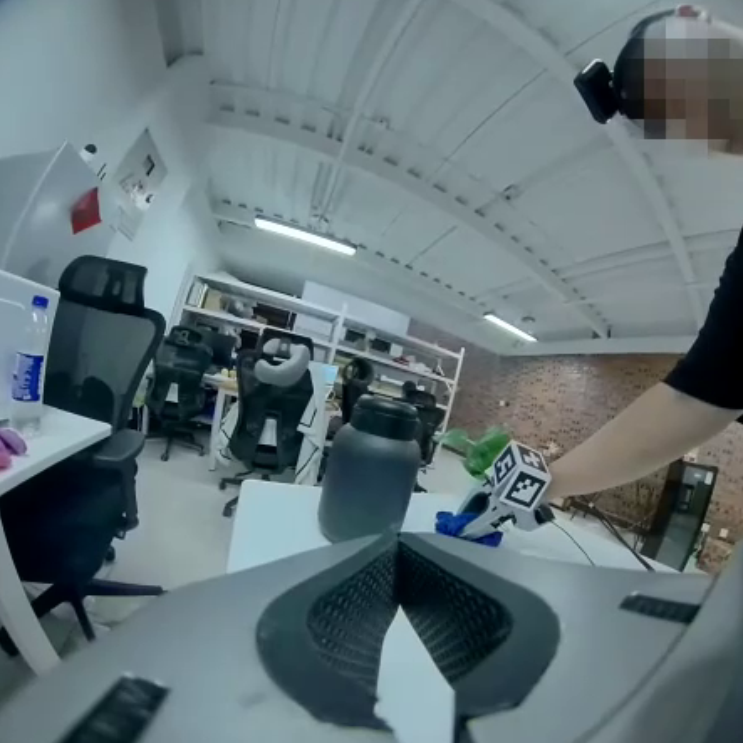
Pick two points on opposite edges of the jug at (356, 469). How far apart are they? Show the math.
Actual span ≈ 13.2 cm
Endpoints: (325, 463), (415, 482)
Span in the image = √((415 − 325)² + (482 − 463)²) = 92 px
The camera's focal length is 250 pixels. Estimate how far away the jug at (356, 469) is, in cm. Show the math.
Distance from the camera = focal length × actual span / span in the image = 250 × 13.2 / 92 = 35.9 cm
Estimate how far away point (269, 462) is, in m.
1.41
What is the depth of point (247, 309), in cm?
389.5
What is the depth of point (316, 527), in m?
0.36
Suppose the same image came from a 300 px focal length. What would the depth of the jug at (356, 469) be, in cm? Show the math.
Distance from the camera = focal length × actual span / span in the image = 300 × 13.2 / 92 = 43.0 cm
